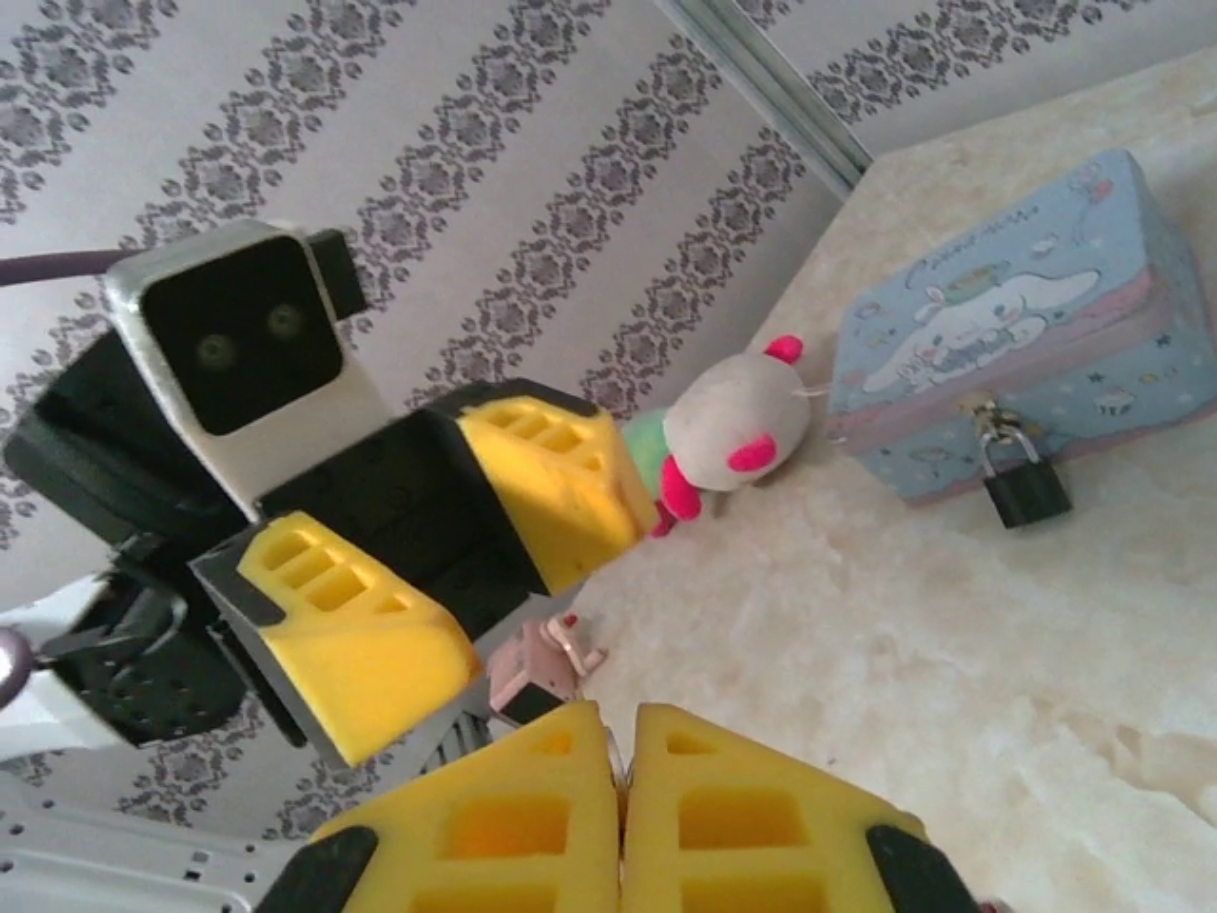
**If some code reports x(the padlock located at <1029, 493>) > x(the plush toy located at <742, 419>) for this photo, which way across the image, left or right, does its x-axis run?
A) right
B) left**
A

**Suppose a gust pushed the padlock located at <1029, 493> leftward in the camera's view. Would that bring it nearer to the plush toy located at <742, 419> side to side?
A) no
B) yes**
B

**Switching sharp focus from the padlock located at <1029, 493> to the plush toy located at <742, 419>, should the focus distance move farther or nearer?
A) nearer
B) farther**
B

**A hand reaching in from which edge of the photo is more likely to knock the light-blue tin located at <1067, 309>, right or left?
A) right
B) left**
A

